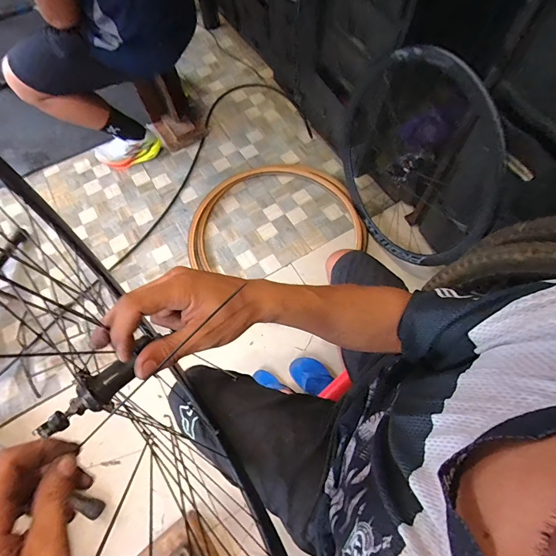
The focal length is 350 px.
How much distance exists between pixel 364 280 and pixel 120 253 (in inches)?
38.54

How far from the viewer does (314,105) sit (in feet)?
4.490

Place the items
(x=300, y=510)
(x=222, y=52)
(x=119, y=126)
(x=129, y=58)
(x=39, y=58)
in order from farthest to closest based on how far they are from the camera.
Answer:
(x=222, y=52) → (x=119, y=126) → (x=129, y=58) → (x=39, y=58) → (x=300, y=510)

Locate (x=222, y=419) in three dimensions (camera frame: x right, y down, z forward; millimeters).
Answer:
(-95, 240, 590)

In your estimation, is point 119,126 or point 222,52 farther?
point 222,52

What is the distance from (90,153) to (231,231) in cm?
78.3

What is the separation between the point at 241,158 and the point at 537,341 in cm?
142.5

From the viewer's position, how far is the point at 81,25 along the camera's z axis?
99.2 cm

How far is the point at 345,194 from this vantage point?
4.543ft

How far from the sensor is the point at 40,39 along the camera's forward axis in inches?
41.72

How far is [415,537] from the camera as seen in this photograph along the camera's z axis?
8.75 inches

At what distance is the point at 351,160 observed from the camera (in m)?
1.309

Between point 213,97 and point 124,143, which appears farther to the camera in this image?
point 213,97

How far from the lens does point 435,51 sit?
2.609 ft

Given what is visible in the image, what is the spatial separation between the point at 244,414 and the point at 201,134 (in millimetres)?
1333

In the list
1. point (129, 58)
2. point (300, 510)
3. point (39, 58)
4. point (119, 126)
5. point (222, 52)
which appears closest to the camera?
point (300, 510)

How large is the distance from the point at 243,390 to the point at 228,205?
92.7 cm

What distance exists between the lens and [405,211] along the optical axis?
4.259 feet

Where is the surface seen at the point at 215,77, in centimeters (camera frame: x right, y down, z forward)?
(-30.8, -99.6, 172.1)

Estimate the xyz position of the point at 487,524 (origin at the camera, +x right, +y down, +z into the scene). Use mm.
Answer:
(117, 138, 194)

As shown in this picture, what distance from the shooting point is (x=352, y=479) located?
1.258 feet

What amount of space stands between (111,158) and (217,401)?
1248 millimetres

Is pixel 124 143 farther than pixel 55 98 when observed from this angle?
Yes
